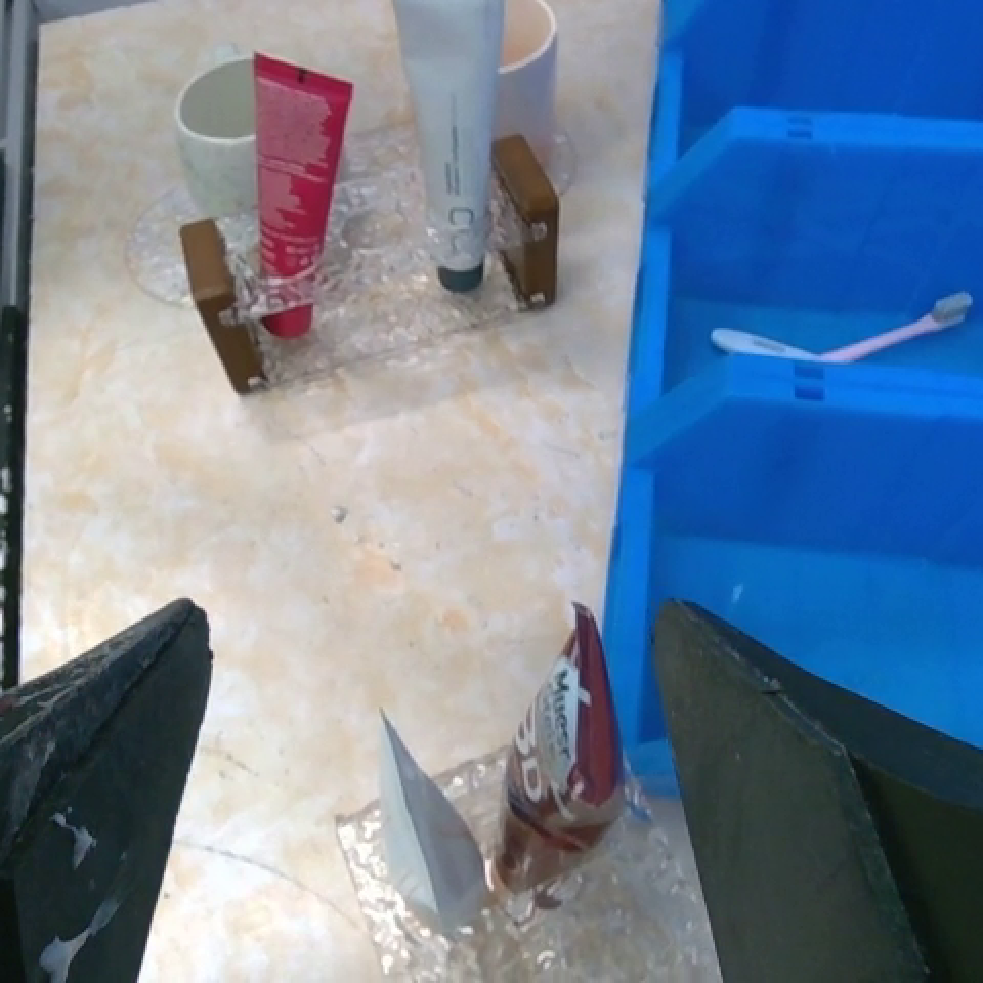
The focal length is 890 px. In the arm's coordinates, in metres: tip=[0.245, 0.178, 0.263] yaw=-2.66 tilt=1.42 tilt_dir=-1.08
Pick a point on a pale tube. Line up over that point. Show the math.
Pale tube: pixel (449, 101)
Where the gripper would land: (460, 804)
Error right in the image: about -0.003 m
Error up in the image: about 0.306 m
Image right, in the arm's axes = (cos(yaw), sin(yaw)) = (cos(-2.66), sin(-2.66)) = (-0.886, -0.463)
Image up, in the arm's axes = (-sin(yaw), cos(yaw)) = (0.463, -0.886)
Move = error right * image right + error up * image up = -0.003 * (-0.886, -0.463) + 0.306 * (0.463, -0.886) = (0.144, -0.270) m
New position = tip + move = (0.245, 0.178) + (0.144, -0.270) = (0.389, -0.092) m
Length of the move = sqrt(0.144^2 + (-0.270)^2) = 0.306 m
Lined up to begin with (within 0.02 m)? 0.306 >= 0.02, so no
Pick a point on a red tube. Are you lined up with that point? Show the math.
Red tube: pixel (297, 97)
Where the gripper would land: (460, 804)
Error right in the image: about -0.069 m
Error up in the image: about 0.292 m
Image right, in the arm's axes = (cos(yaw), sin(yaw)) = (cos(-2.66), sin(-2.66)) = (-0.886, -0.463)
Image up, in the arm's axes = (-sin(yaw), cos(yaw)) = (0.463, -0.886)
Move = error right * image right + error up * image up = -0.069 * (-0.886, -0.463) + 0.292 * (0.463, -0.886) = (0.196, -0.227) m
New position = tip + move = (0.245, 0.178) + (0.196, -0.227) = (0.441, -0.049) m
Length of the move = sqrt(0.196^2 + (-0.227)^2) = 0.300 m
Lined up (within 0.02 m)? 0.300 >= 0.02, so no
